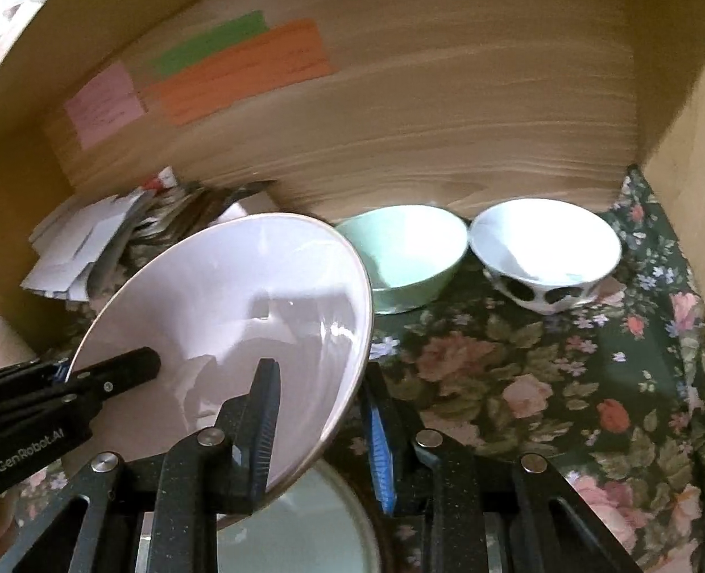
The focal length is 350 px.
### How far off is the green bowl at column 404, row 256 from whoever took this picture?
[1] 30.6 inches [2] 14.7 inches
2

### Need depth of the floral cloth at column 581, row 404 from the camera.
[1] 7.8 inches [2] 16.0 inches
1

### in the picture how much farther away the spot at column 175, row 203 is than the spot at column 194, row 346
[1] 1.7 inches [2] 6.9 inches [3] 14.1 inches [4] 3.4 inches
2

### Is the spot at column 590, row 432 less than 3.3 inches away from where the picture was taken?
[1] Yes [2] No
2

